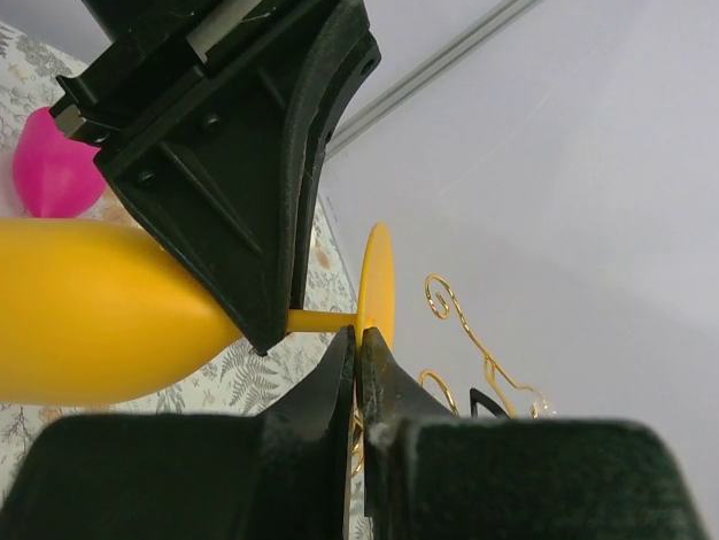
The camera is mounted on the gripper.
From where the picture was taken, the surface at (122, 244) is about sixteen centimetres away.
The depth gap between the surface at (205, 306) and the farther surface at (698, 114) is forty-eight centimetres.
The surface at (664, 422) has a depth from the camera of sixty-two centimetres.
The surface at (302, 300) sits eighteen centimetres from the camera.
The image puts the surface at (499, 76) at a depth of eighty-two centimetres.
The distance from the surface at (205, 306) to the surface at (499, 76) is eighty-one centimetres.
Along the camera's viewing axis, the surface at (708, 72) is sixty-four centimetres out.
